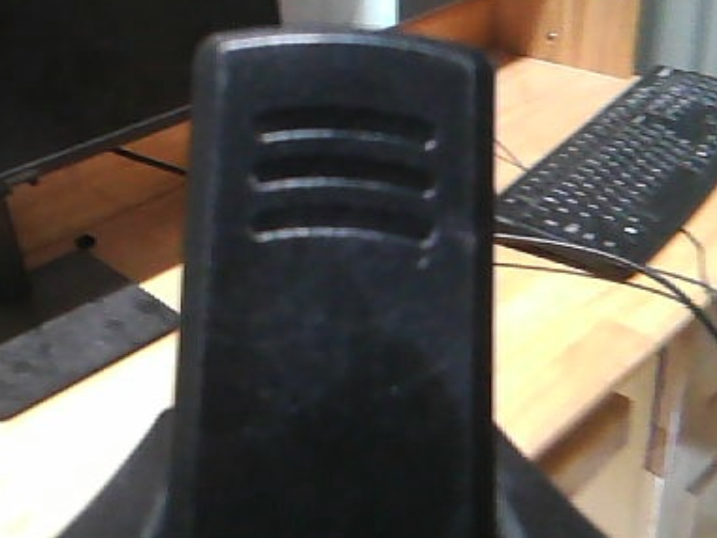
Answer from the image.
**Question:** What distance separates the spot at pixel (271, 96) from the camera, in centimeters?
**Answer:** 8.9 cm

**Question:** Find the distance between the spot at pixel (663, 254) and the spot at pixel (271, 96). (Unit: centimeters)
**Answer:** 77.3 cm

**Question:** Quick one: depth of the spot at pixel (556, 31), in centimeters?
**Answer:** 120.8 cm

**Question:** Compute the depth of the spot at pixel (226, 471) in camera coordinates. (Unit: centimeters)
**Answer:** 8.1 cm

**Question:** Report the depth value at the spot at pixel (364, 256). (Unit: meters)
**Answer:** 0.086 m

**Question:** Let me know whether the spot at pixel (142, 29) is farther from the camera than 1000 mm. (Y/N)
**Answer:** N

